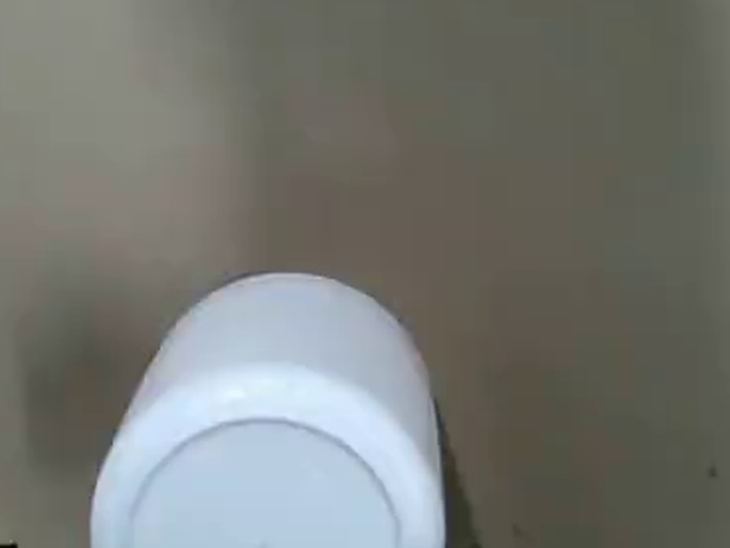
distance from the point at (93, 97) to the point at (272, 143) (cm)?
Best guess: 4.7 cm.
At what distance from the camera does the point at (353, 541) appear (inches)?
Close to 4.6 in.
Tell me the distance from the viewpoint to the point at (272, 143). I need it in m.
Roughly 0.193 m.
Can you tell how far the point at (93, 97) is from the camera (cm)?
Roughly 19.0 cm from the viewpoint.
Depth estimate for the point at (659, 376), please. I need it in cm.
That's 20.2 cm.
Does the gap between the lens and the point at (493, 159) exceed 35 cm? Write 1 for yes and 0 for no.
0
